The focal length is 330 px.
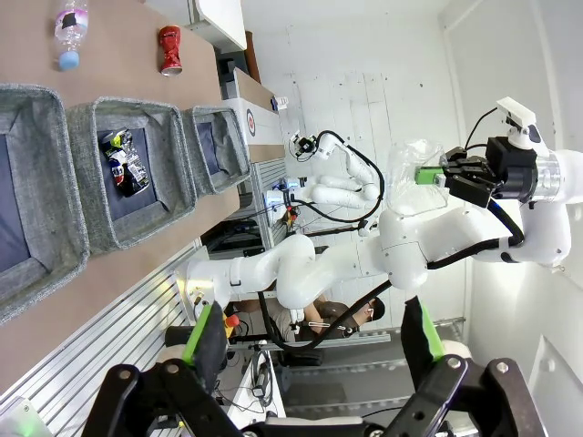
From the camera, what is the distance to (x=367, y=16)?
320.4cm

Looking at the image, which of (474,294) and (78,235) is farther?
(474,294)

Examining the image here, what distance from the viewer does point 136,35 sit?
57.8 cm

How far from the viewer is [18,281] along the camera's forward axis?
29.0 centimetres

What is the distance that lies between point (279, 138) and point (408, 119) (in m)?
1.568

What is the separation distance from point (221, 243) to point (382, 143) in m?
2.122

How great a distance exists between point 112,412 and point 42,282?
0.326 metres

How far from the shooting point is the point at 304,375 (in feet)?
12.021

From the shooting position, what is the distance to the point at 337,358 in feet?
12.549

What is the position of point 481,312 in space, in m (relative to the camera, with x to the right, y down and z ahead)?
(2.054, 0.977, 3.166)

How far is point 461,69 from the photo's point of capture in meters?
2.939

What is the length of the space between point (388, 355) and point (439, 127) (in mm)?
2755

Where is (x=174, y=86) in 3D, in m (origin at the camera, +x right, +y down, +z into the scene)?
(-0.308, -0.352, 0.754)

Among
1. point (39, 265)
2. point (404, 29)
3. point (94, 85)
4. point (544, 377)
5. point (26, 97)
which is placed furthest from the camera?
point (404, 29)

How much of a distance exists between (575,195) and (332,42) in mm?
3581

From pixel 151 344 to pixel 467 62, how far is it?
3463mm

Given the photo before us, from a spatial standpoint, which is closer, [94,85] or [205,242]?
[94,85]

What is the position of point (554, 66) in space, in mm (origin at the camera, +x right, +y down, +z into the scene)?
(1629, -991, 1438)

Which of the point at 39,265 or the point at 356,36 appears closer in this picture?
the point at 39,265

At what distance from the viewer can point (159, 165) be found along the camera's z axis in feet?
2.104

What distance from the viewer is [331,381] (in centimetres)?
350.8

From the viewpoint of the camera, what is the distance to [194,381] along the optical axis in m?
0.093

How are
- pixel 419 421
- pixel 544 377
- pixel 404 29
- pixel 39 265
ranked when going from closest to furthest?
pixel 419 421 < pixel 39 265 < pixel 544 377 < pixel 404 29
